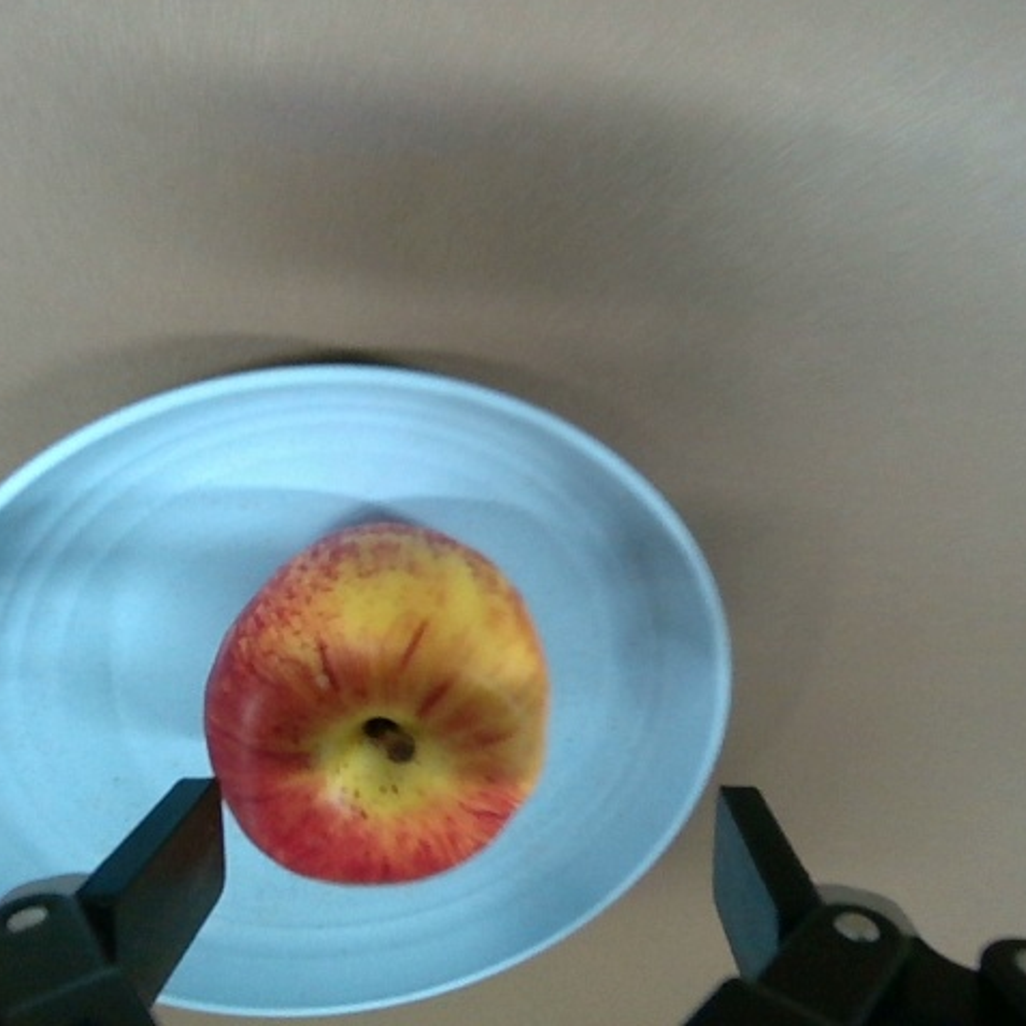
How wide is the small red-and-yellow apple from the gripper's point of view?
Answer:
7.0 cm
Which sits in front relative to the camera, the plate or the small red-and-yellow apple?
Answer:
The small red-and-yellow apple
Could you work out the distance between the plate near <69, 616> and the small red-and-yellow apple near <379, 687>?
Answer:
8.4 cm
